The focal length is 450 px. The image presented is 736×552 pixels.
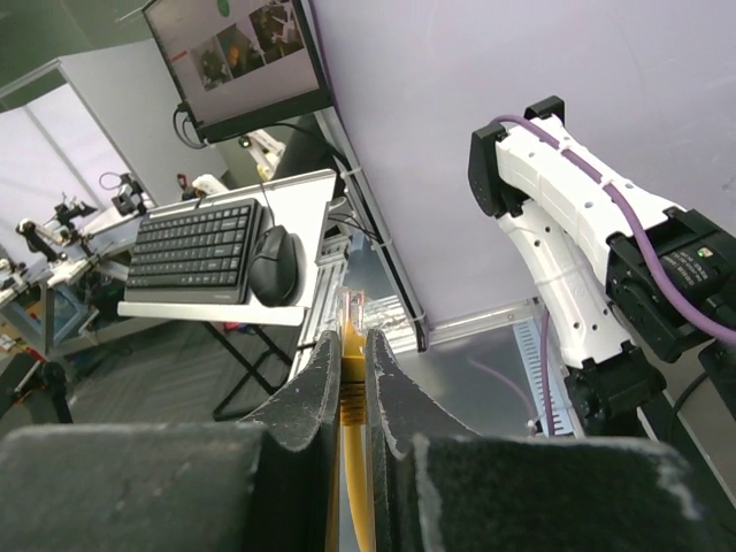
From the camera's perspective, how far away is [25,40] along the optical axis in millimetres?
3279

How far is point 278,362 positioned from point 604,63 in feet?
6.796

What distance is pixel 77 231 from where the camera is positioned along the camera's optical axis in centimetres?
263.1

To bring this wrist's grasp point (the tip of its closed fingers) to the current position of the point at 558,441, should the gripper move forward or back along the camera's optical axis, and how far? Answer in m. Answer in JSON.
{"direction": "back", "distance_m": 0.115}

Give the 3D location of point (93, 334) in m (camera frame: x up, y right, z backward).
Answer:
(-0.372, -1.881, -3.063)

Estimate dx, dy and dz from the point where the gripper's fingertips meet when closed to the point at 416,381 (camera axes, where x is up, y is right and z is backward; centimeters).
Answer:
(-16.0, 9.0, -65.1)

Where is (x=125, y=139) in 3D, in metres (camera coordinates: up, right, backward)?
(0.827, -1.429, -2.637)

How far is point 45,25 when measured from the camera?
322.5 cm

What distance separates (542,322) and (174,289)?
0.590m

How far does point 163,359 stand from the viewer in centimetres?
292.8

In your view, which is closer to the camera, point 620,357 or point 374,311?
point 620,357

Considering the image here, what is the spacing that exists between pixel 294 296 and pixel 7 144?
370.3cm

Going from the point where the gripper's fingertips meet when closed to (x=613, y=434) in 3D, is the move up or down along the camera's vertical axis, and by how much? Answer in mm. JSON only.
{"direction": "down", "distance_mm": 169}

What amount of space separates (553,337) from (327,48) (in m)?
0.579

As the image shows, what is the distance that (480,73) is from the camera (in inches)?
25.63

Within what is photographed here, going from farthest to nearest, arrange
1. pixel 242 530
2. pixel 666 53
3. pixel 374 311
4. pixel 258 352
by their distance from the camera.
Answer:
pixel 258 352 → pixel 374 311 → pixel 666 53 → pixel 242 530

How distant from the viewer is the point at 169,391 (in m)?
2.589

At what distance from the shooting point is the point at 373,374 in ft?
0.345

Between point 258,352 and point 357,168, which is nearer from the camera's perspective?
point 357,168

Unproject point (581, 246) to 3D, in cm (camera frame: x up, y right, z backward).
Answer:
(2.8, 17.8, -37.4)

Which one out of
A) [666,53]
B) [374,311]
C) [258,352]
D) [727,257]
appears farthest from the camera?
[258,352]

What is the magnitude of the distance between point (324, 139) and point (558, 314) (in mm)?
424

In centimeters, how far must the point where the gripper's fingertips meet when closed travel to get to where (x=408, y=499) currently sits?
11.7

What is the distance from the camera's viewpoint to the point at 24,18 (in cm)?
321.3

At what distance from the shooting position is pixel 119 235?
2619mm

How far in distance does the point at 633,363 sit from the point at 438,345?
38.9cm

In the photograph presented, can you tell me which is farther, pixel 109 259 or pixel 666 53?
pixel 109 259
